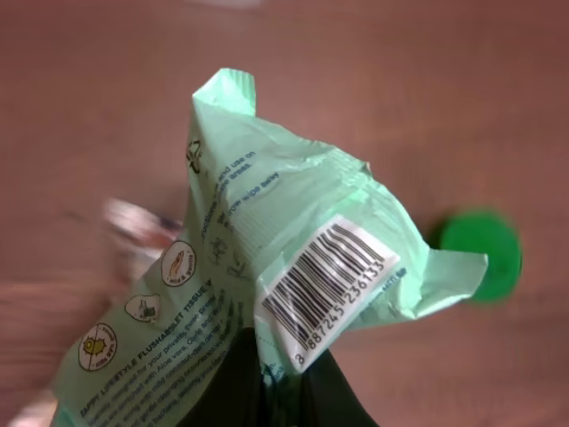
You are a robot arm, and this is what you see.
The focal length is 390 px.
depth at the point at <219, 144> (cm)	10.4
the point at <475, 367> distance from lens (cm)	34.9
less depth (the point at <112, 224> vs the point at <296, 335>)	point at <296, 335>
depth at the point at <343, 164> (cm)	9.9
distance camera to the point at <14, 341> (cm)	27.2
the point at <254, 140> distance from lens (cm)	10.3
